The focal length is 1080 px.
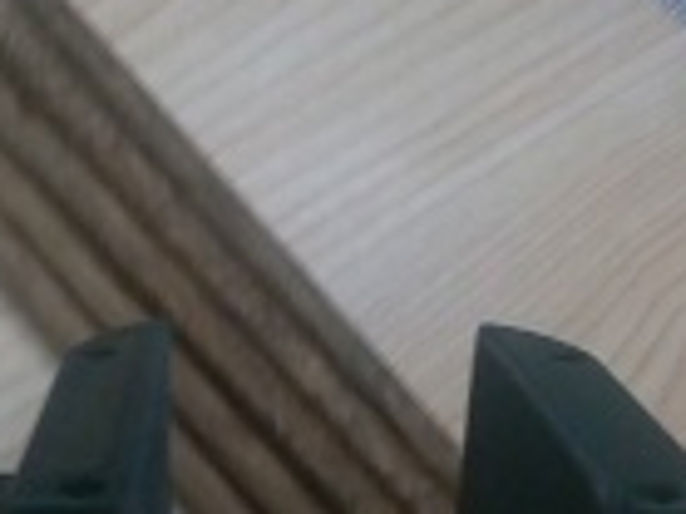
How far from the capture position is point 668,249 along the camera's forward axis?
0.181m

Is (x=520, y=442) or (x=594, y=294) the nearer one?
(x=520, y=442)

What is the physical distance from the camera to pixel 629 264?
178 millimetres

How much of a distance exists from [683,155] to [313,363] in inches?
3.16

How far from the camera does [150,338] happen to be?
0.103 meters

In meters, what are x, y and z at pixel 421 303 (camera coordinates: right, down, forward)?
(0.012, 0.008, 0.167)

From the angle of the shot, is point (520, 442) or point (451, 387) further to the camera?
point (451, 387)

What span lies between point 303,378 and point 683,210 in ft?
0.245

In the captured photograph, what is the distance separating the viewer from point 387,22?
198mm

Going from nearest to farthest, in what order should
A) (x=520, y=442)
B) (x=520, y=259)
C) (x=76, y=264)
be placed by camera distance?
(x=520, y=442) < (x=76, y=264) < (x=520, y=259)

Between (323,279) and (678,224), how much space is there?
0.199ft

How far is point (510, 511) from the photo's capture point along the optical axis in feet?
0.307

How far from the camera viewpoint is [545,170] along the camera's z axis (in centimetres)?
18.6

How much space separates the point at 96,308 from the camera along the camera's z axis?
15.1cm

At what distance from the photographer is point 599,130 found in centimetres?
19.2

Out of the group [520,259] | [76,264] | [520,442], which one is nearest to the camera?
[520,442]

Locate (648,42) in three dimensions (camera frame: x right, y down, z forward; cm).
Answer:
(5.4, -3.8, 20.6)

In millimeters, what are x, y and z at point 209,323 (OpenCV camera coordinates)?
(-19, 10, 152)

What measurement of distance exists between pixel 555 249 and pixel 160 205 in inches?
2.49

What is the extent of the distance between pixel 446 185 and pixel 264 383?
51 mm

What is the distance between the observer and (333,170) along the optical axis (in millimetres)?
178

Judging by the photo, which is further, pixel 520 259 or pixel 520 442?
pixel 520 259
